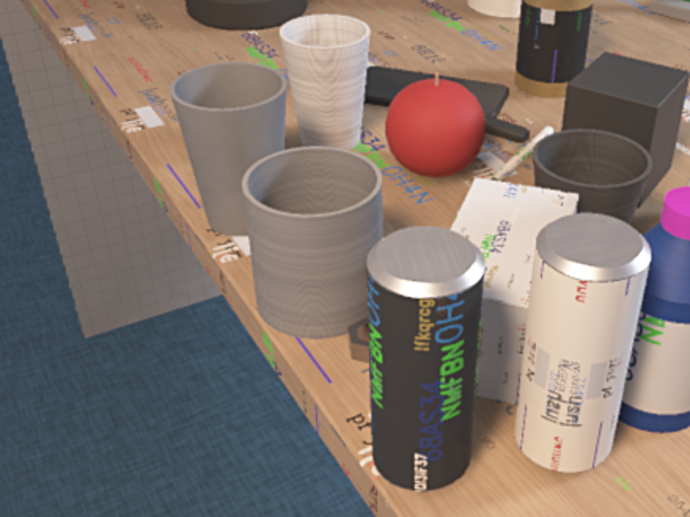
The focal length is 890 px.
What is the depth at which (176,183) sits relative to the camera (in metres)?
0.720

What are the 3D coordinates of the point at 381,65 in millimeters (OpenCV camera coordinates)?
(37, -193, 899)

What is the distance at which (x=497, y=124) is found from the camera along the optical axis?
766mm

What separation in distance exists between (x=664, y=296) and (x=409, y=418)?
14.1cm

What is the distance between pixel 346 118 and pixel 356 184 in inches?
6.82

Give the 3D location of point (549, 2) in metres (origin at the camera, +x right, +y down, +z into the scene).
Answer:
(0.180, -0.226, 0.780)

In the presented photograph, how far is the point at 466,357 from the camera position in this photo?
408 millimetres

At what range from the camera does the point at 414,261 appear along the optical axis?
0.393 metres

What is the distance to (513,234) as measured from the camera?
517mm

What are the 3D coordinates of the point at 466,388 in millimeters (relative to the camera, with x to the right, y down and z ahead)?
(57, 62, 421)

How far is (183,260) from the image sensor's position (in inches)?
67.43

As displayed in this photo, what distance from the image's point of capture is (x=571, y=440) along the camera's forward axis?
17.41 inches

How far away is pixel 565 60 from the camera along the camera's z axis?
808mm

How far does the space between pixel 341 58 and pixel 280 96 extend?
0.368 ft

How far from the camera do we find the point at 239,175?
619 millimetres
